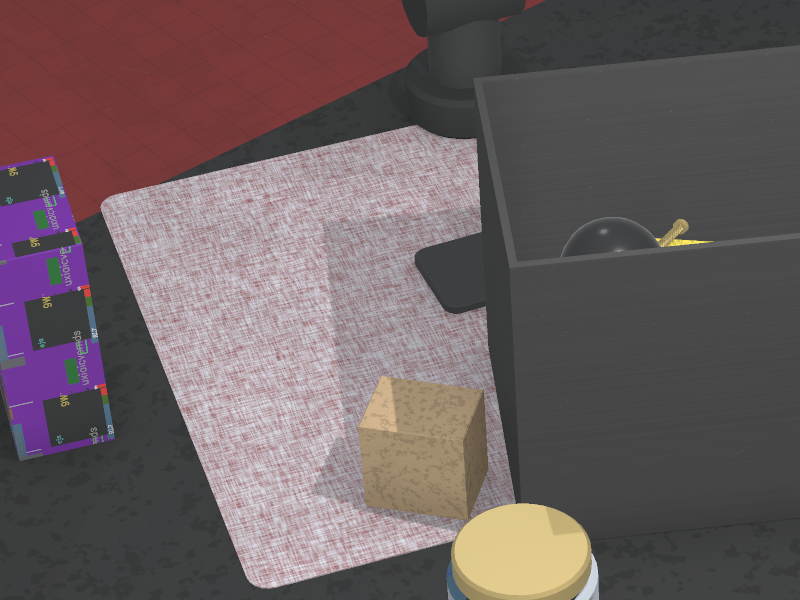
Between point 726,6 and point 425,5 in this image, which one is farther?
point 726,6

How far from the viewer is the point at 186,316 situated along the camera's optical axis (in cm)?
195.6

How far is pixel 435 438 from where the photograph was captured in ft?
5.692

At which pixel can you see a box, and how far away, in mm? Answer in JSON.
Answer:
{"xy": [424, 447], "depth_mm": 1742}

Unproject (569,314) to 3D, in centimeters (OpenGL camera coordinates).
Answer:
(9.9, -0.9, -164.0)

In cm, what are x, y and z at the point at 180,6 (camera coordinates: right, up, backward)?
(-27.0, 36.2, -344.6)

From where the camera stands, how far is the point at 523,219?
183.8cm

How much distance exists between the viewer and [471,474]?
5.787ft

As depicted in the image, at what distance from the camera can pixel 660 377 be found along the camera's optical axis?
1.675 m

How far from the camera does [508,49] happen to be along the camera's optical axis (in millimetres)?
2133

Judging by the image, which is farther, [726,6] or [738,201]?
[726,6]

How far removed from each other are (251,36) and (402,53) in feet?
0.627

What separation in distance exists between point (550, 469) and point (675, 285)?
6.05 inches

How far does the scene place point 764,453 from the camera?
1.720 meters

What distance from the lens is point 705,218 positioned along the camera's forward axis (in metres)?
1.850

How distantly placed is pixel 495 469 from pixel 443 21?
0.392m

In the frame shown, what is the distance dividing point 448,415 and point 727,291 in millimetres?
210
